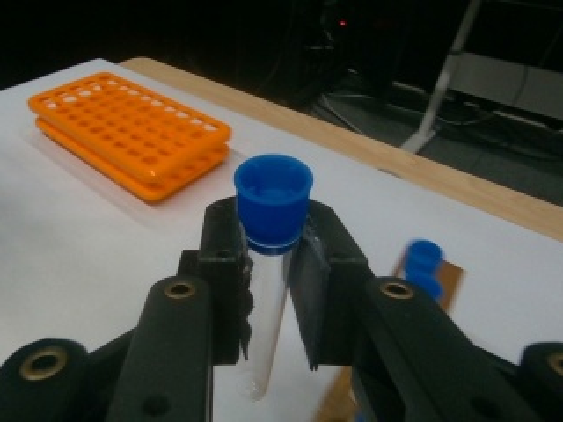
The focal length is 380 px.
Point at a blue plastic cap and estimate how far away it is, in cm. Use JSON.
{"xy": [273, 180], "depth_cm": 8.0}
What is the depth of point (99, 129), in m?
0.427
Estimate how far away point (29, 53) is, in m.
1.149
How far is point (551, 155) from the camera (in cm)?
162.1
